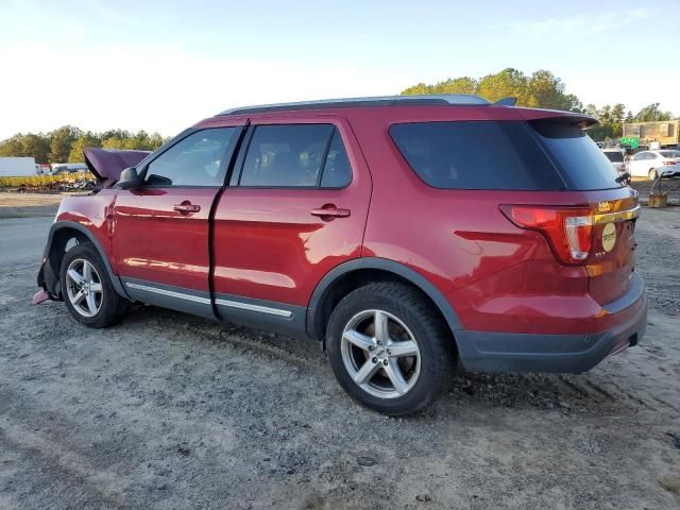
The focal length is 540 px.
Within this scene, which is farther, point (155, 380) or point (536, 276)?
point (155, 380)

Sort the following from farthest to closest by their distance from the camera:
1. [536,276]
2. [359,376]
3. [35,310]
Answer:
[35,310] > [359,376] > [536,276]

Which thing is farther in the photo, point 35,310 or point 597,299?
point 35,310

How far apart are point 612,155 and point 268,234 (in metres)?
25.3

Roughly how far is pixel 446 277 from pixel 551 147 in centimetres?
88

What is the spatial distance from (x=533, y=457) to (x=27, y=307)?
5143 millimetres

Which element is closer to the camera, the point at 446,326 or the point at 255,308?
the point at 446,326

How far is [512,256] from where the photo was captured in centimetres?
270

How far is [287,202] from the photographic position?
11.3ft

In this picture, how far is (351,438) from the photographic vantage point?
3.01 m

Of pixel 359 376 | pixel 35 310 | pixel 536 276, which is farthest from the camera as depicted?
pixel 35 310

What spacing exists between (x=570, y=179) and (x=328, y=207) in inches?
53.4

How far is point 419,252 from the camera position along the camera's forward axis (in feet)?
9.66

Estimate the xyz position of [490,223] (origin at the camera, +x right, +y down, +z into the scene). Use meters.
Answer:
(0.77, -0.16, 2.73)

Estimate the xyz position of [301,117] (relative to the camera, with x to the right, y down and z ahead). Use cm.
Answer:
(-26, -93, 363)

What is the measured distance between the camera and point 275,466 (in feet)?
8.96

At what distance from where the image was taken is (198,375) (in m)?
3.85

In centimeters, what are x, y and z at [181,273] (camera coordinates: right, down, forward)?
(-121, 14, 409)

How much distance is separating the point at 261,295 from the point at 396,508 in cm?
170

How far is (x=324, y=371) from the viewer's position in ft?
12.9

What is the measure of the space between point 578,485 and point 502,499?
0.40 meters

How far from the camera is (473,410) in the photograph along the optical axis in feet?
10.9

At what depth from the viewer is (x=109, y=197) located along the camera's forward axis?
460 cm
